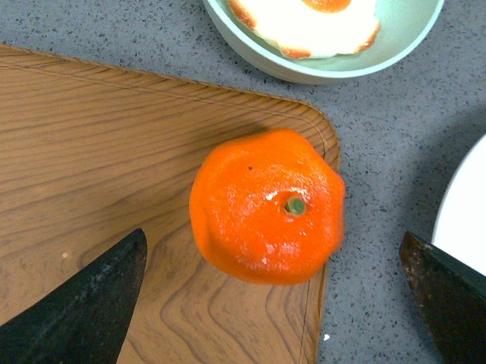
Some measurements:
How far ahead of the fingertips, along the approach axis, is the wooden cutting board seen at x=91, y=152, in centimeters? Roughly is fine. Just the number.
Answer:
7
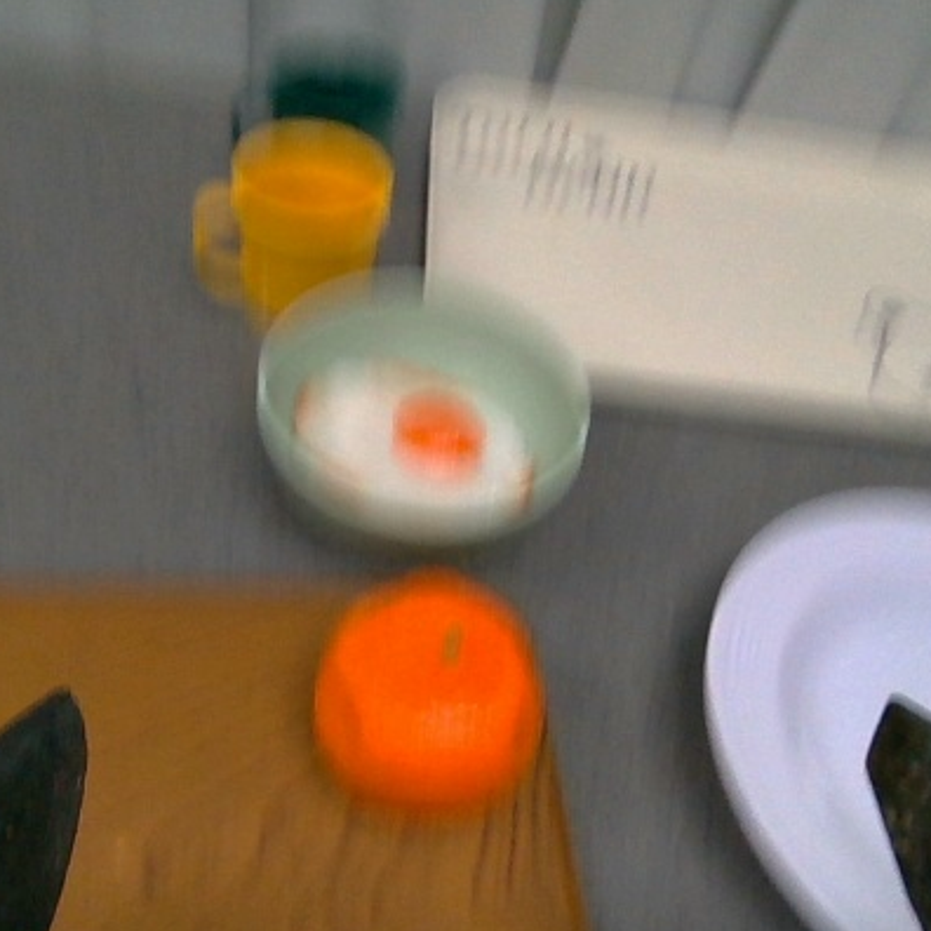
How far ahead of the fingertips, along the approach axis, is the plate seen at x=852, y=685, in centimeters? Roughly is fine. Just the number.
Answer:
22
